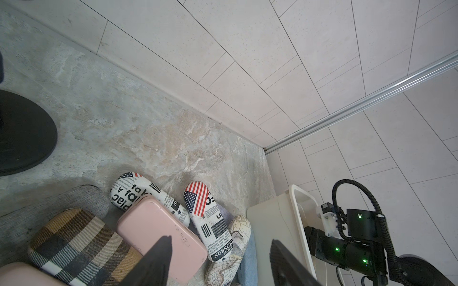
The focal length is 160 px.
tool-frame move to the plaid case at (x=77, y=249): 165 millimeters to the left, then 87 millimeters down, then 51 millimeters forward.
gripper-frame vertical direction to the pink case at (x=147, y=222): Down.
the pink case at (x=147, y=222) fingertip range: 203 millimeters.
